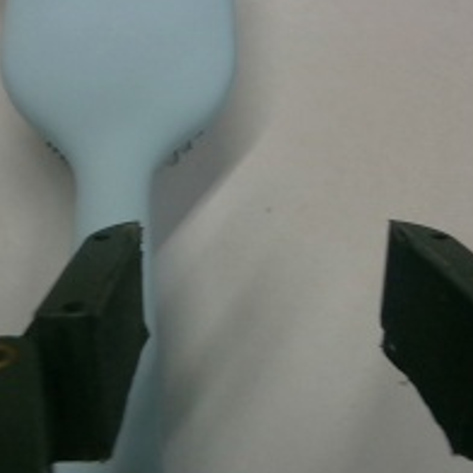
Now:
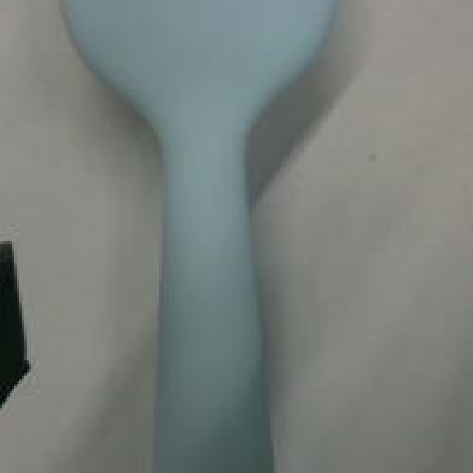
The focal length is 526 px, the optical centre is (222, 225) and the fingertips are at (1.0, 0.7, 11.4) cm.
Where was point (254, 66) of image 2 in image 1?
[160, 113]
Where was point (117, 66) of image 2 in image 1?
[40, 105]
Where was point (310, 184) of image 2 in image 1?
[212, 230]
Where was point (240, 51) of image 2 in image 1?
[148, 100]
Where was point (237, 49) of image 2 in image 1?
[146, 97]
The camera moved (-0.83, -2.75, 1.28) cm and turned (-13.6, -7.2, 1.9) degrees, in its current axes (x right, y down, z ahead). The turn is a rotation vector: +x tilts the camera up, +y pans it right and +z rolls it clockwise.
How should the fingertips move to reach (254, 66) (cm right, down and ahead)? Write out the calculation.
In image 1: (160, 113)
Lens distortion: small
Corrected for the turn = (160, 113) rotated by (13.6, 7.2, -1.9) degrees = (218, -25)
Shift in y = -25 − 66 = -91 px
Pixels from centre = -25 − 225 = -250 px
Depth = (focal length × move down − pixels from centre × move ahead) ÷ shift = (526 × (-2.75) − (-250) × 1.28) ÷ (-91) = (-1446.5 − (-320)) ÷ (-91) = -1126.5 ÷ (-91) = 12.4 cm
Right of the camera = (x − centre x) × depth ÷ focal length = (254 − 222) × 12.4 ÷ 526 = 0.8 cm
Down from the camera = (y − centre y) × depth ÷ focal length = (66 − 225) × 12.4 ÷ 526 = -3.7 cm
Offset = (right, down, depth) − fingertips = (0.8, -3.7, 12.4) − (1.0, 0.7, 11.4) = (-0.2, -4.4, 1.0) cm
Between the fingers? no
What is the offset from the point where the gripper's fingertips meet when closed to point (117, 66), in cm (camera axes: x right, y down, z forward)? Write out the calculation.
In image 1: (40, 105)
Lens distortion: small
Corrected for the turn = (40, 105) rotated by (13.6, 7.2, -1.9) degrees = (93, -24)
Shift in y = -24 − 66 = -90 px
Pixels from centre = -24 − 225 = -249 px
Depth = (focal length × move down − pixels from centre × move ahead) ÷ shift = (526 × (-2.75) − (-249) × 1.28) ÷ (-90) = (-1446.5 − (-318.72)) ÷ (-90) = -1127.78 ÷ (-90) = 12.5 cm
Right of the camera = (x − centre x) × depth ÷ focal length = (117 − 222) × 12.5 ÷ 526 = -2.5 cm
Down from the camera = (y − centre y) × depth ÷ focal length = (66 − 225) × 12.5 ÷ 526 = -3.8 cm
Offset = (right, down, depth) − fingertips = (-2.5, -3.8, 12.5) − (1.0, 0.7, 11.4) = (-3.5, -4.5, 1.1) cm
Between the fingers? no
